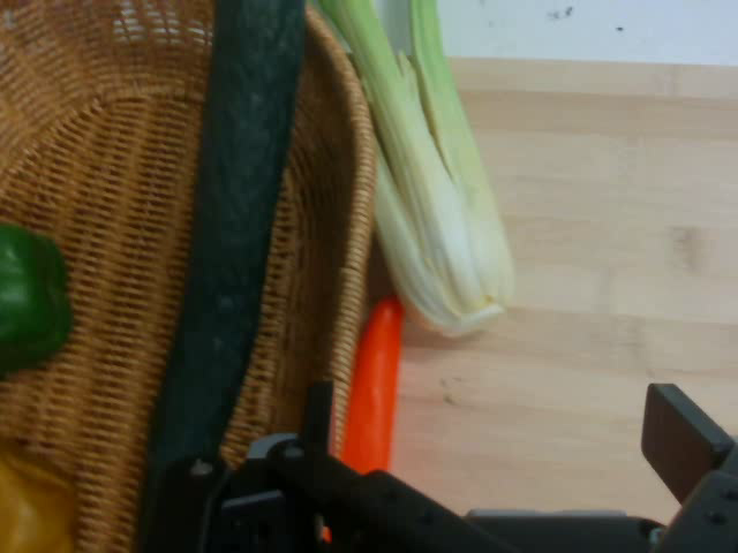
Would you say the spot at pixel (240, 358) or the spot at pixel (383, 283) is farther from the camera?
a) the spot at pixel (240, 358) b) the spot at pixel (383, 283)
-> b) the spot at pixel (383, 283)
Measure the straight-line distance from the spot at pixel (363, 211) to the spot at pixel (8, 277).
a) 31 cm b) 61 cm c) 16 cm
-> c) 16 cm
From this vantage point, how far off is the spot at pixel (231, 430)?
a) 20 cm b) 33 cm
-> b) 33 cm
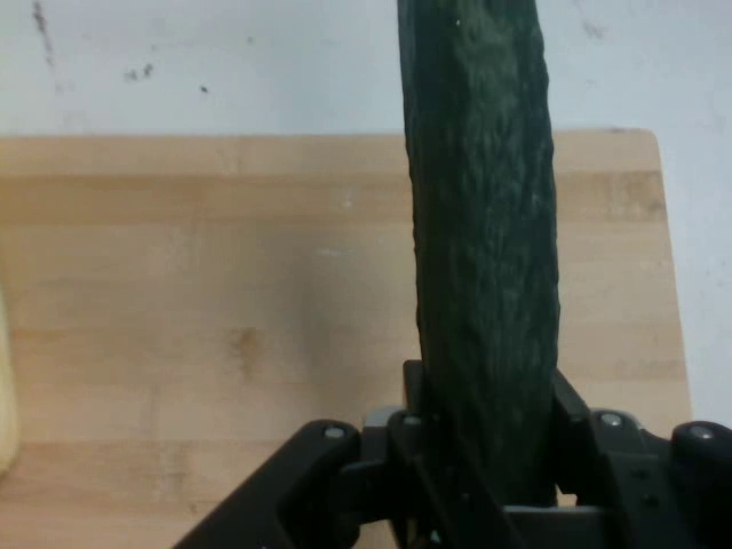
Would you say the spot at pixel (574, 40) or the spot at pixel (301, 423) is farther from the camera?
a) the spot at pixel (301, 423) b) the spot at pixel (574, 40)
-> b) the spot at pixel (574, 40)
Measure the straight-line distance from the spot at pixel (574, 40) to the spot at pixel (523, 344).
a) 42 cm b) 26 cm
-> b) 26 cm
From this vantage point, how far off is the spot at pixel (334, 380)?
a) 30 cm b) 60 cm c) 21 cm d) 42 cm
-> a) 30 cm
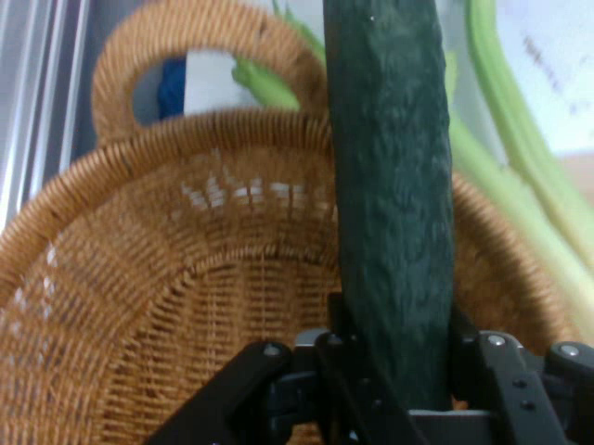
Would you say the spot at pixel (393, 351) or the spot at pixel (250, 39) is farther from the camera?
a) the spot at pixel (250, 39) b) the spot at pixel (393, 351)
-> a) the spot at pixel (250, 39)
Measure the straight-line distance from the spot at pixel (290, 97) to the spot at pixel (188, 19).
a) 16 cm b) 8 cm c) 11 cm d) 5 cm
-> c) 11 cm
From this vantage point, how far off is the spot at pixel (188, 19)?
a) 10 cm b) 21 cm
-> b) 21 cm
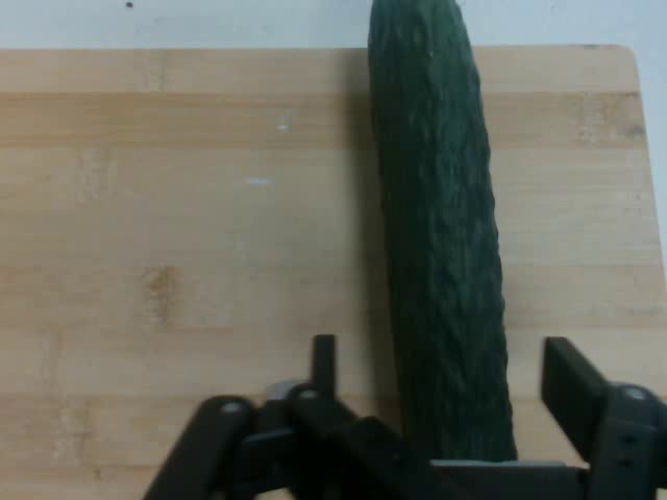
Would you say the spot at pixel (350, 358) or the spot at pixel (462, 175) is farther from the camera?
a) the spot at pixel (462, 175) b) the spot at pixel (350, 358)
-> b) the spot at pixel (350, 358)
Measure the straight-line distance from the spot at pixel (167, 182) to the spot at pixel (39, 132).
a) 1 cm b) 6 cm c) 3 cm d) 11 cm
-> b) 6 cm
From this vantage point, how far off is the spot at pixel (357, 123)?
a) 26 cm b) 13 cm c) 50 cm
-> a) 26 cm
